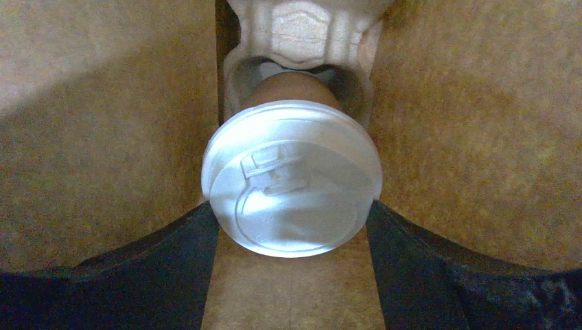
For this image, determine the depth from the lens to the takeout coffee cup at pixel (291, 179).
127 millimetres.
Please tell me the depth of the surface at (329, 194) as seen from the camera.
The depth is 132 millimetres.
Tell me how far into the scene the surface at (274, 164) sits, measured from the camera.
Its depth is about 124 millimetres.
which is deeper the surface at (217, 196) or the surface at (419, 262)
The surface at (217, 196), I'd say.
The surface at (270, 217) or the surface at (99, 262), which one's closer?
It's the surface at (99, 262).
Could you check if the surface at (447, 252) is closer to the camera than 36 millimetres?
No
